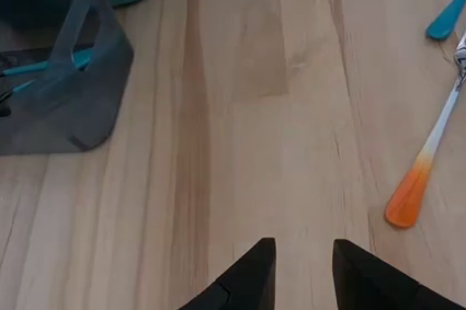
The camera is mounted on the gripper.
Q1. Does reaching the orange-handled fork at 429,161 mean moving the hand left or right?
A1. right

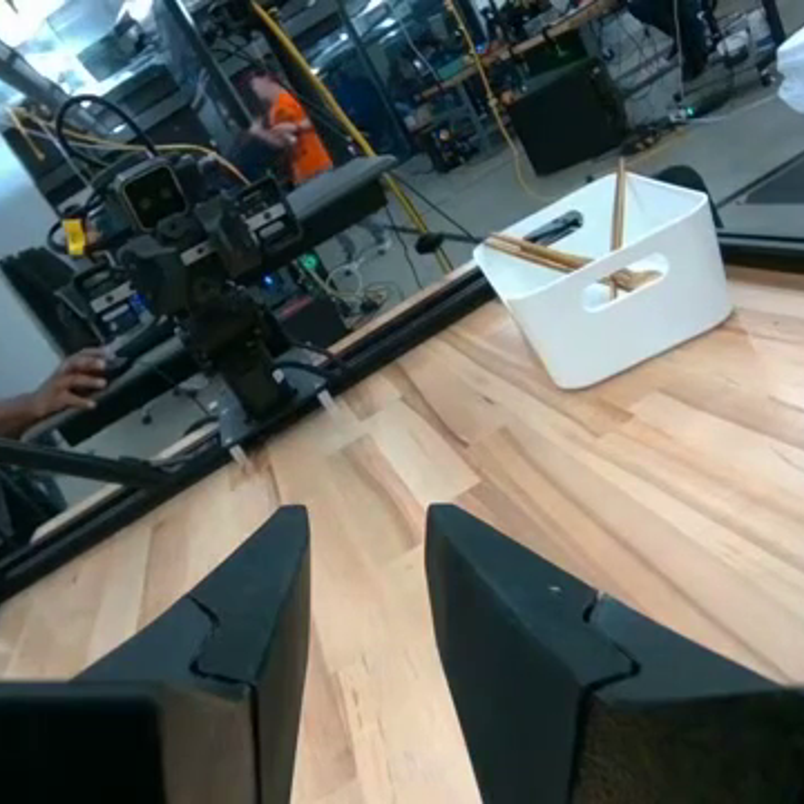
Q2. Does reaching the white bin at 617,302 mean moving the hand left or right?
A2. right

